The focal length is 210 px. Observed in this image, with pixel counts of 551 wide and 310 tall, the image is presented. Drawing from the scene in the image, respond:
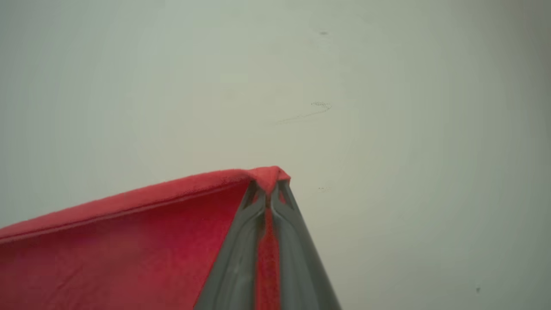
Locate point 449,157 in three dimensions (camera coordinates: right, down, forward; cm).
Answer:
(25.3, 0.4, 29.9)

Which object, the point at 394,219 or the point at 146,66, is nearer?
the point at 394,219

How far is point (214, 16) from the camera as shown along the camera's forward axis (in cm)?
35.8

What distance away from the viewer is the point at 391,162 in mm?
315

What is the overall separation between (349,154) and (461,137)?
16.1cm

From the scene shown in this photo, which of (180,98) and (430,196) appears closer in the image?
(430,196)

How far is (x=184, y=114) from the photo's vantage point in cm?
36.1

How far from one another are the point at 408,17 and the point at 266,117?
0.891ft

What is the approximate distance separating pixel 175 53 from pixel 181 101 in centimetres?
8.4

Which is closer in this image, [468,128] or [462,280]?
[462,280]

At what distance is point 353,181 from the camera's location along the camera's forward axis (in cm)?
32.1

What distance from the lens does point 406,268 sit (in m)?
0.281

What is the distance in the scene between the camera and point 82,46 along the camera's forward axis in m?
0.351

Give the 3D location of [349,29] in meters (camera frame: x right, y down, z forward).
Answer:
(0.118, -0.199, 0.331)

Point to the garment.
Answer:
[129,241]

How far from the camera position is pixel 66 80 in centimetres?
34.9

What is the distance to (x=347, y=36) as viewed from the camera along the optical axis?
1.088ft

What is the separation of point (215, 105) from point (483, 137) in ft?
1.349
